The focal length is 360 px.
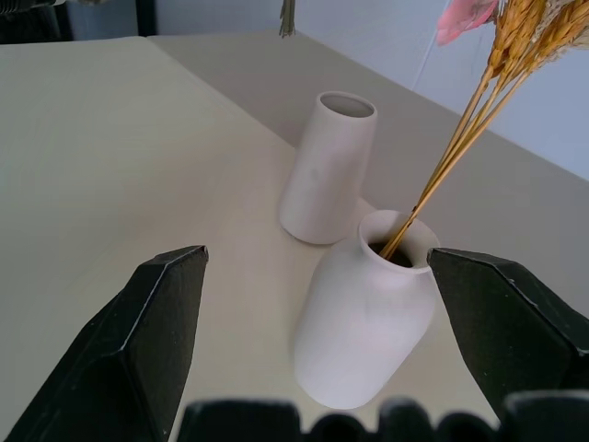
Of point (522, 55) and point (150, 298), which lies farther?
point (522, 55)

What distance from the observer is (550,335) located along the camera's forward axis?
61 millimetres

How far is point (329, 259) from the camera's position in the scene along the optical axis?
0.226m

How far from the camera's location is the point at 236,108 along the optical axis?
1.903 feet

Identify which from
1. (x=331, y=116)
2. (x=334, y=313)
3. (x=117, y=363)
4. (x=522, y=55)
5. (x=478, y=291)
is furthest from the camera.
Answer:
(x=331, y=116)

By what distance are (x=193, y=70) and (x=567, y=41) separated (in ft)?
2.017

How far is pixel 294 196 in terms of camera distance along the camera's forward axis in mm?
353

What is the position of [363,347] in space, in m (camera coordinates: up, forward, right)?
(-0.077, 0.217, 0.044)

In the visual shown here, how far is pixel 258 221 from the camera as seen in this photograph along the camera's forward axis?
0.393 m

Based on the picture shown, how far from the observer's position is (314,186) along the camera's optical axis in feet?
1.107

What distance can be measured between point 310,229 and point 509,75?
0.736ft

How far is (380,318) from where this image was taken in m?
0.203

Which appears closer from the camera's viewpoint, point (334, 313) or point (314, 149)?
point (334, 313)

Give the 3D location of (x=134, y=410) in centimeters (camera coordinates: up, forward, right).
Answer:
(-3.3, 6.2, -2.7)

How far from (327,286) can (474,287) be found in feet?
0.465

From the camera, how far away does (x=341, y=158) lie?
32.1 cm

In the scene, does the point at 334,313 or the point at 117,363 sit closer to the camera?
the point at 117,363

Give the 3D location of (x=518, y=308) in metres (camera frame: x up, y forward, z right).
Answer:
(-0.017, 0.068, 0.043)

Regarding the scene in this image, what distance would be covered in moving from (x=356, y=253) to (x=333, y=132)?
0.135m

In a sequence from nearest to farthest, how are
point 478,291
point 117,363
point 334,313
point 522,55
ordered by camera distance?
point 117,363 → point 478,291 → point 522,55 → point 334,313

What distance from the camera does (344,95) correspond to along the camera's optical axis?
335 mm

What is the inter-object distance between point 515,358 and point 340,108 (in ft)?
0.973
